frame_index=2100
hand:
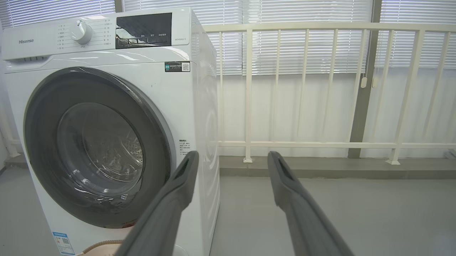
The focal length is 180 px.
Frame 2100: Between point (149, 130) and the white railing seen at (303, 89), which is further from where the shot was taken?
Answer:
The white railing seen at (303, 89)
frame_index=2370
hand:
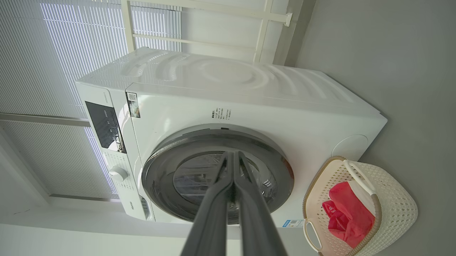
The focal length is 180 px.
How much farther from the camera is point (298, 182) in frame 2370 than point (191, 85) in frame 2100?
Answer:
12.7 centimetres
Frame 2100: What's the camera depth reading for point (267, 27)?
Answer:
109.0 centimetres
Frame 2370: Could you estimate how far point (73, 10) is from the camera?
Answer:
97.7 centimetres
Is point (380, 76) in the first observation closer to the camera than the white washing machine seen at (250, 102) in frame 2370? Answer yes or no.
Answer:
No
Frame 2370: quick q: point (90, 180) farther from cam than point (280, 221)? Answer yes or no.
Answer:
Yes
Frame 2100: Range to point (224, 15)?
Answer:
119.5 centimetres
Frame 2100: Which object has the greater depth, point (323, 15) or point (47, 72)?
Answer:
Point (323, 15)
